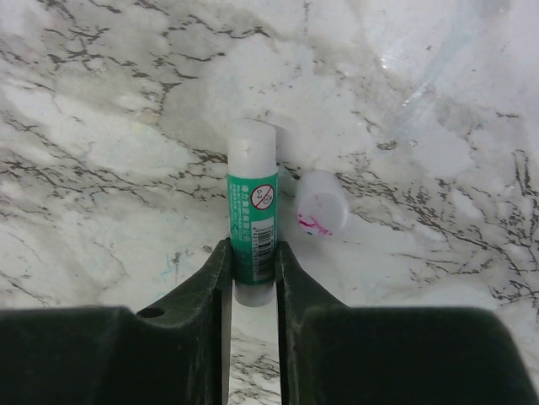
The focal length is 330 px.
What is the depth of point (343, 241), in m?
0.15
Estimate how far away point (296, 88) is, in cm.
12.2
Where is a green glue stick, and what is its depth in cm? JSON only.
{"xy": [251, 143], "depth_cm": 11.6}
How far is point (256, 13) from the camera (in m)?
0.11
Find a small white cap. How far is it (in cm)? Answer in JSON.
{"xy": [322, 208], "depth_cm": 12.0}
